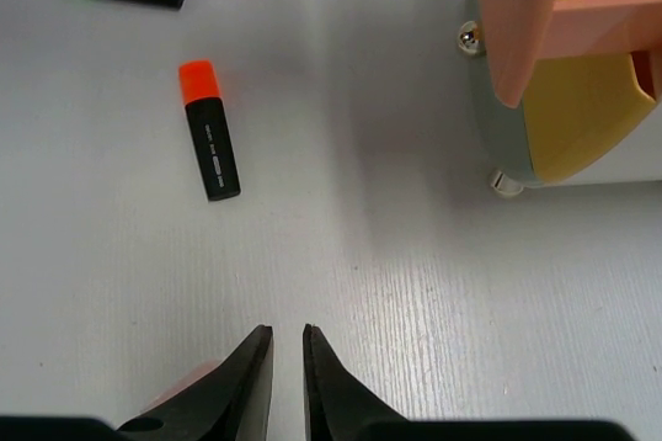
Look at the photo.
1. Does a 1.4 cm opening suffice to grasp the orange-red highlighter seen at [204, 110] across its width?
no
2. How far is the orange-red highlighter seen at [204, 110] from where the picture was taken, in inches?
13.6
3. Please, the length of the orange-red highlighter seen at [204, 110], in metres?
0.106
